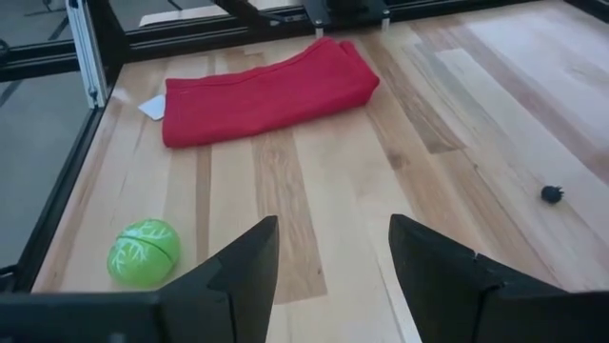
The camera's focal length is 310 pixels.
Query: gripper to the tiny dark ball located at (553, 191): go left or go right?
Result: right
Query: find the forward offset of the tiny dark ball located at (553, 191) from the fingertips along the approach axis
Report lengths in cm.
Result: roughly 14.2 centimetres
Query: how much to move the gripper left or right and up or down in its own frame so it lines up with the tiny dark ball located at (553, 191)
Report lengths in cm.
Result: 19.8 centimetres to the right, then 5.0 centimetres down
